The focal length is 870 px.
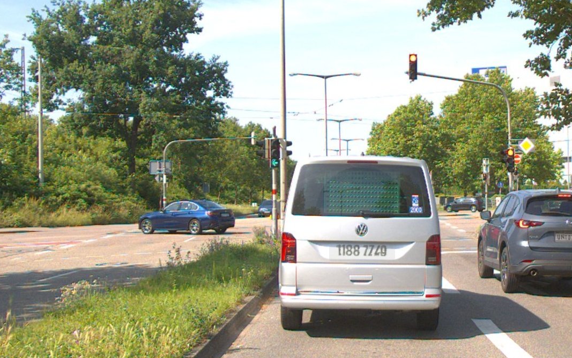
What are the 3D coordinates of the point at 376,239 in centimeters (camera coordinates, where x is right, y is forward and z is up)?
(99, 938, -63)

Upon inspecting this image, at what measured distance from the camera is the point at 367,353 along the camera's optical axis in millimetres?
8438

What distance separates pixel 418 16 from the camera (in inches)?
884

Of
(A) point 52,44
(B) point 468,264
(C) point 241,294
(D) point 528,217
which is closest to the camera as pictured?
(C) point 241,294

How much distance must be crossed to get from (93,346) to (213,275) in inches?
241

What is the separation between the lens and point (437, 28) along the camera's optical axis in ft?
73.8

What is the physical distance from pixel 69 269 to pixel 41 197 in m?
34.6

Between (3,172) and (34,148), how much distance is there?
11.3m

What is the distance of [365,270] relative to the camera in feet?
29.9

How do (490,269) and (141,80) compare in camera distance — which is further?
(141,80)

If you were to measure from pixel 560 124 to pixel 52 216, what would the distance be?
3605cm

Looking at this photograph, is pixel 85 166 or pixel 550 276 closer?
pixel 550 276

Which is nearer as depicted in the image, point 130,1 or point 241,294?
point 241,294

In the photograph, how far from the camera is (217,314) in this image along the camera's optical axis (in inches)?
371

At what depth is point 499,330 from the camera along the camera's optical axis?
9776 millimetres

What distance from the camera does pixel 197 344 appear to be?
315 inches

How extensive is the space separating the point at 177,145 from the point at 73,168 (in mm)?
9191

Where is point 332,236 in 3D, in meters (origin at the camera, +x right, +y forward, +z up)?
(0.50, 9.16, -0.58)

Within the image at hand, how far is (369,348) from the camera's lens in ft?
29.0

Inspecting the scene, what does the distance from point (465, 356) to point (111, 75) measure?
68593mm

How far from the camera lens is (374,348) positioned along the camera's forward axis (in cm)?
882

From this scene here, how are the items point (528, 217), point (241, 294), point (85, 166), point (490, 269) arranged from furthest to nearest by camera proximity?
point (85, 166) > point (490, 269) > point (528, 217) > point (241, 294)

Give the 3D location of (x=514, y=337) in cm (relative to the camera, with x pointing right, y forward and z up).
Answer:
(250, 930, -166)
